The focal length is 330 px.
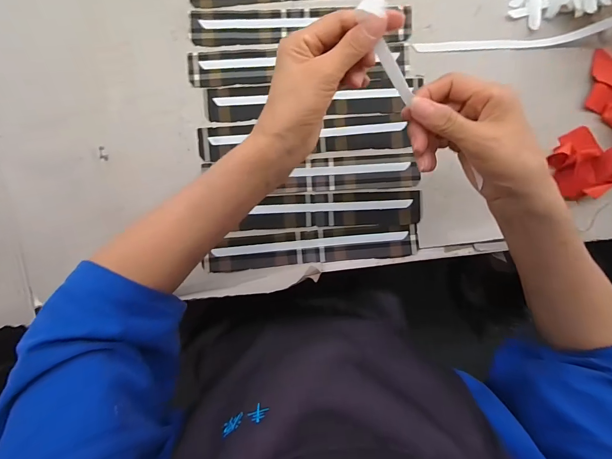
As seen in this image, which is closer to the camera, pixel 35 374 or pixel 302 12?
pixel 35 374

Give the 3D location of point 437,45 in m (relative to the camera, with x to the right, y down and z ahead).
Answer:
(0.156, -0.218, 0.393)

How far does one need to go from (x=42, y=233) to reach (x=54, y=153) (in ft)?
0.317

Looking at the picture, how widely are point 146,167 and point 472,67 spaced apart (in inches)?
15.98

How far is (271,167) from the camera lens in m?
0.261

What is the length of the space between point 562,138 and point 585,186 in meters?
0.072

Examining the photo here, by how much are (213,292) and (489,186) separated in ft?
1.019

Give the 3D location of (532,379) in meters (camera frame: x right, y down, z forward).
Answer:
(0.218, 0.145, 0.319)

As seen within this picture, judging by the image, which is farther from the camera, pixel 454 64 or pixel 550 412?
pixel 454 64

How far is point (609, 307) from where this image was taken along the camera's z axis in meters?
0.318

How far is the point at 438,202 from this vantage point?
1.320 feet

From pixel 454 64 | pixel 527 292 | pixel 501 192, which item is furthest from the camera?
pixel 454 64

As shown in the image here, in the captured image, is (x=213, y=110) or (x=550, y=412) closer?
(x=550, y=412)

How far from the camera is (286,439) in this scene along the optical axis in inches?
9.81

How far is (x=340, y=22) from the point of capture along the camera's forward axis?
9.69 inches

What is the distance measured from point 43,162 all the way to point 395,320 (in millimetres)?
527

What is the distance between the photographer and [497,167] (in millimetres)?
256

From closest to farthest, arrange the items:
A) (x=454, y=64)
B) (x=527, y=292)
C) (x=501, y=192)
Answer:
(x=501, y=192) < (x=527, y=292) < (x=454, y=64)

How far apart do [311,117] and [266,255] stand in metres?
0.200

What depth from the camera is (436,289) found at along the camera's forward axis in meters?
0.984

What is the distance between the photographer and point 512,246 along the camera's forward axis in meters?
0.316

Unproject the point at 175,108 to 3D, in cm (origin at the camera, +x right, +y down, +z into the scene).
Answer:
(-15.5, -14.4, 39.3)

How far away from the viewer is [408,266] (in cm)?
100.8
